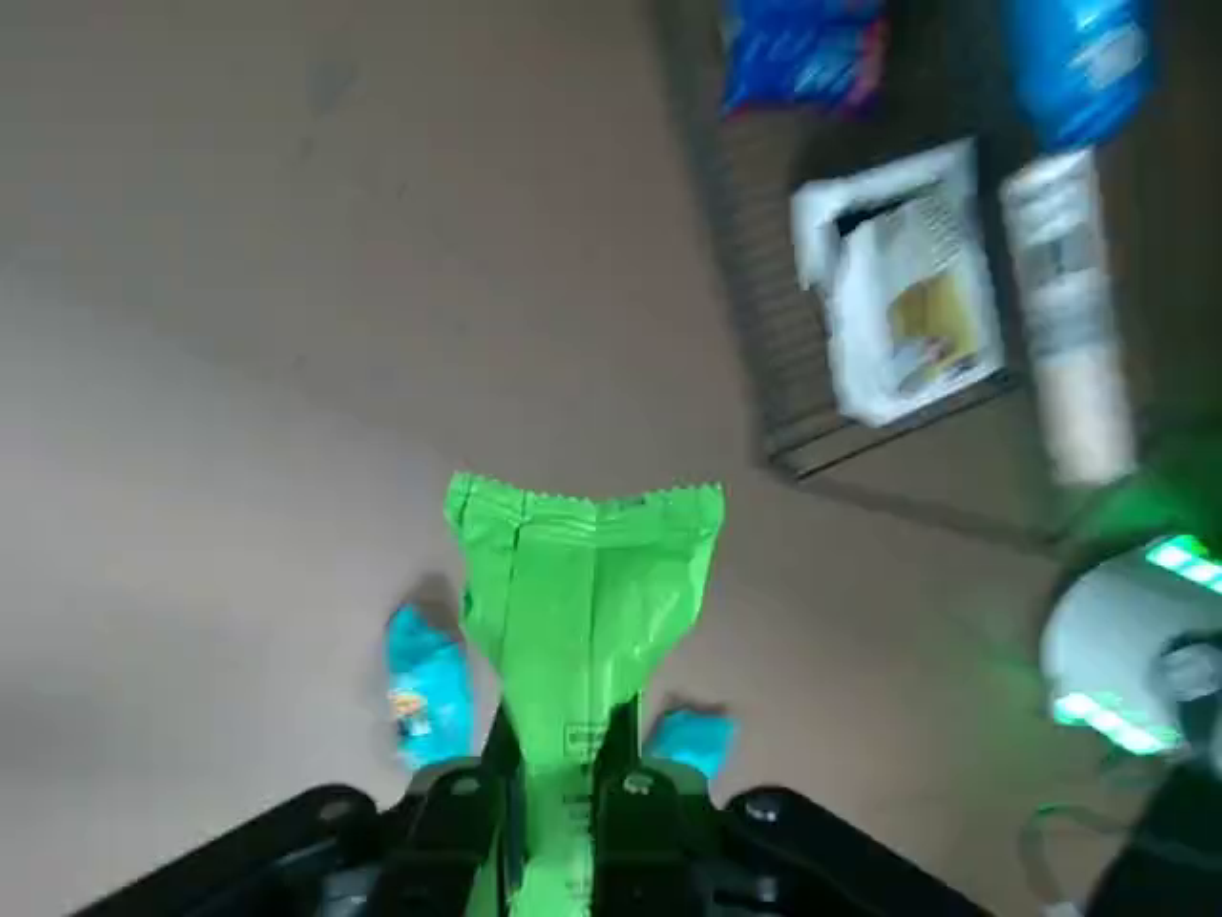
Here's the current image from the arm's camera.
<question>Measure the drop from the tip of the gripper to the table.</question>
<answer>13.5in.</answer>
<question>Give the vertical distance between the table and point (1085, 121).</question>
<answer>7.5in.</answer>
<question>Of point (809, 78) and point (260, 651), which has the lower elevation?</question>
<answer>Point (260, 651).</answer>
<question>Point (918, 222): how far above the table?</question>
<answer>2.3in.</answer>
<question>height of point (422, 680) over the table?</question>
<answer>1.8in.</answer>
